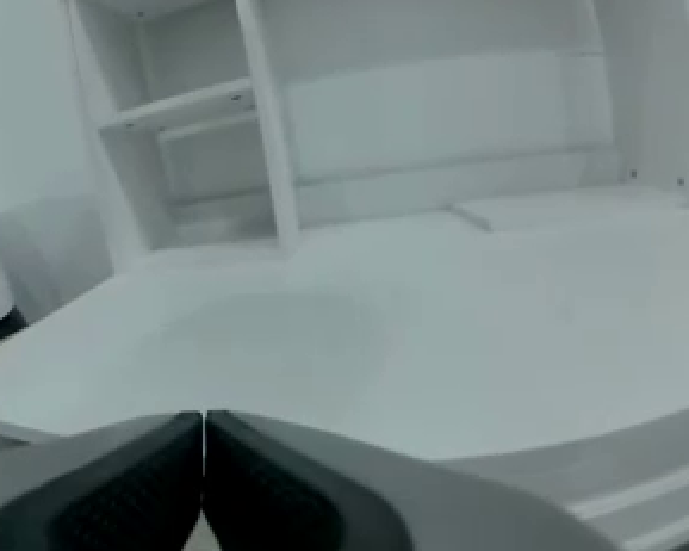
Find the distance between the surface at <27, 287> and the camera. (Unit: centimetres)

78.1cm

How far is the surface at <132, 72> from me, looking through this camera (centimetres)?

54.5cm

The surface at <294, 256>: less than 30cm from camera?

no

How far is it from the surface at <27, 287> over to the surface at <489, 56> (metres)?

1.301m

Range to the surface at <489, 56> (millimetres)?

654mm

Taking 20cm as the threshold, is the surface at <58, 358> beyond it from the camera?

yes

